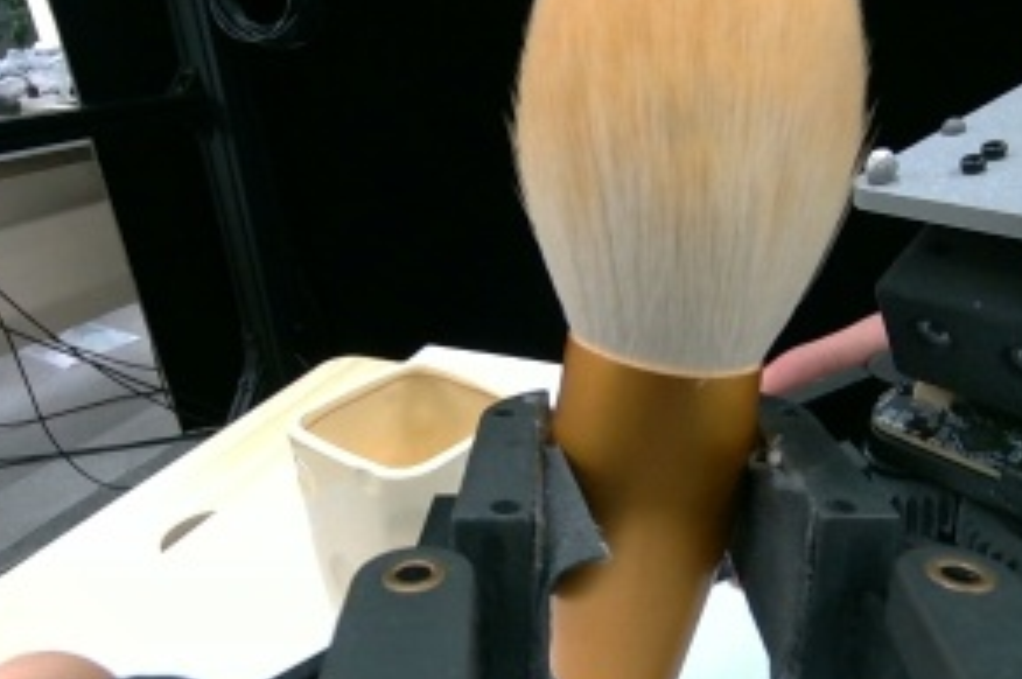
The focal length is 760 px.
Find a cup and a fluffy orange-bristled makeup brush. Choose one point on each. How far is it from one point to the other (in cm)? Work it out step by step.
Cup: at (379, 442), depth ≈ 35.6 cm
Fluffy orange-bristled makeup brush: at (694, 78), depth ≈ 6.4 cm
Gap across the image ≈ 11.2 cm
Depth gap = 35.6 - 6.4 = 29.2 cm
Distance = √(gap across the image² + depth gap²) = √(11.2² + 29.2²) = 31.3 cm
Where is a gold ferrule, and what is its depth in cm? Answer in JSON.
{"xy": [652, 428], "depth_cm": 8.5}
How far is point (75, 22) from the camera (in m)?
1.060
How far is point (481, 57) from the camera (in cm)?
104.7
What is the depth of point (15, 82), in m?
1.484
